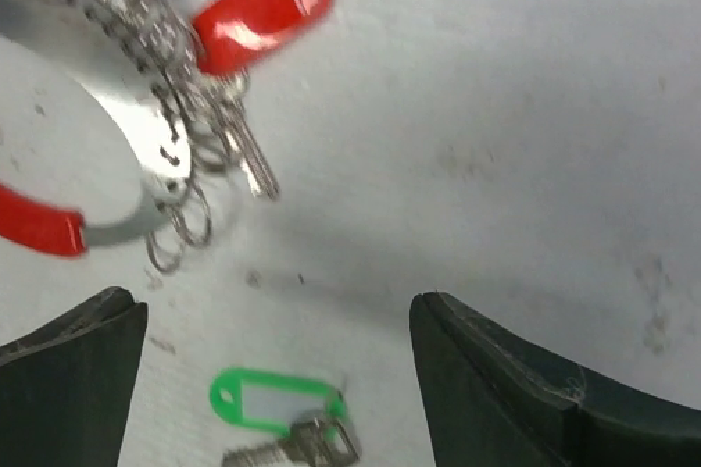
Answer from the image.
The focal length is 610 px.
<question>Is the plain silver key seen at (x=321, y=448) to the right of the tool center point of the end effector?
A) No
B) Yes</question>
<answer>B</answer>
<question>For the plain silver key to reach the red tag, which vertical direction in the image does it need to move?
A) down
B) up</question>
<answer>B</answer>
